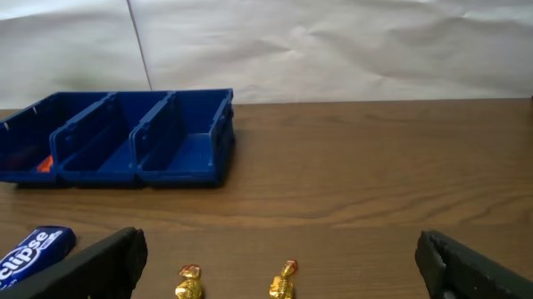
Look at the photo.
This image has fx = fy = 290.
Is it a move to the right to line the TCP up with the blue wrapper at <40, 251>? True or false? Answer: False.
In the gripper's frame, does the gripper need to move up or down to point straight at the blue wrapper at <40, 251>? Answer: Down.
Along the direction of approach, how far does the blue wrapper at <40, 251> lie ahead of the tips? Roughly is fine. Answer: About 4 inches.
